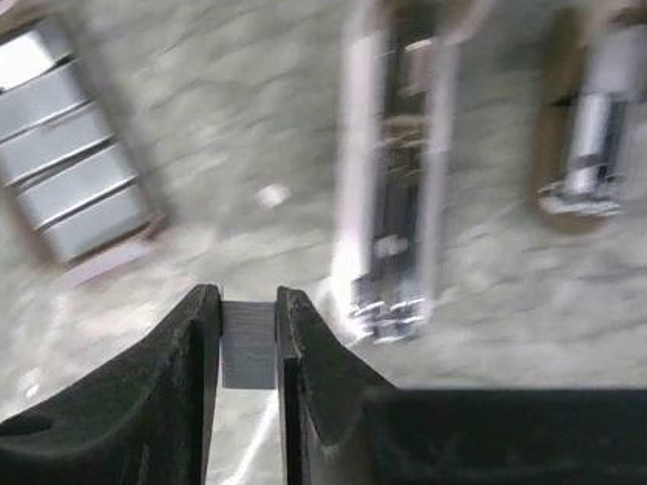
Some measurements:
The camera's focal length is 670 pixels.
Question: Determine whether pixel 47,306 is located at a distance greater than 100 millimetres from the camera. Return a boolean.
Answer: true

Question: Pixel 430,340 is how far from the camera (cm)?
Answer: Its depth is about 22.7 centimetres.

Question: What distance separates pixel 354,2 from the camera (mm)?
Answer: The depth is 198 millimetres.

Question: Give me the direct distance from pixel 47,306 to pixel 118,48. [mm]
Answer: They're about 88 millimetres apart.

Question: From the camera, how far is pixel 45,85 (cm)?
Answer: Roughly 19.0 centimetres.

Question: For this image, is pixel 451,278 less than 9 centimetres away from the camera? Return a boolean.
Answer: false

